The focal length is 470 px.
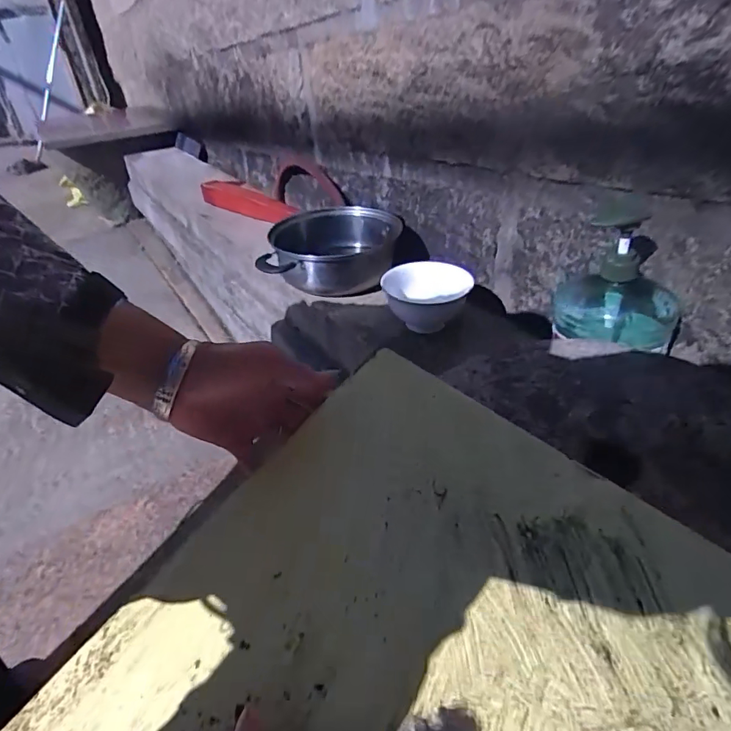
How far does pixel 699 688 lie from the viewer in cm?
22.8

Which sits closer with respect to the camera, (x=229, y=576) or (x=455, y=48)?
(x=229, y=576)

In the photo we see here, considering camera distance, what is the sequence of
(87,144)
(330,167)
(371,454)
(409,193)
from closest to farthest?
(371,454) → (409,193) → (330,167) → (87,144)

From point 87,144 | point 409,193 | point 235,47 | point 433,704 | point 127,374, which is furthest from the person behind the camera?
point 87,144

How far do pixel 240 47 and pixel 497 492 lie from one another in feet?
4.27

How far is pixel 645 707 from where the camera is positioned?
0.756 ft

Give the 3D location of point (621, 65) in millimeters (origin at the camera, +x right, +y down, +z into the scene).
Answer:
(266, -312, 486)

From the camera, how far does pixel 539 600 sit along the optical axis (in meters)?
0.27

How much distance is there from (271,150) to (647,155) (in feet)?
3.34

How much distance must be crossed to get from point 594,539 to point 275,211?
960mm

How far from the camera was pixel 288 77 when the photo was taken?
102.9cm

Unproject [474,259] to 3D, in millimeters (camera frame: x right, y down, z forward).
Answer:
(177, -172, 759)

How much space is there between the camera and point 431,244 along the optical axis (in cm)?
82.8

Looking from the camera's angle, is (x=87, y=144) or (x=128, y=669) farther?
(x=87, y=144)

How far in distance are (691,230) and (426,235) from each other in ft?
1.40

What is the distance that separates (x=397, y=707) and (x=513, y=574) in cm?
9.9

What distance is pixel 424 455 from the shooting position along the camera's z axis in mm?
347

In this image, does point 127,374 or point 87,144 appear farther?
point 87,144

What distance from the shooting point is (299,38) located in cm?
94.6

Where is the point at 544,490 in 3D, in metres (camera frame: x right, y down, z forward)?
(0.117, 0.082, 0.305)

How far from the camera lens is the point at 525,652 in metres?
0.26

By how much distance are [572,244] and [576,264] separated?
0.03 metres

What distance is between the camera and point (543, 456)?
12.57 inches
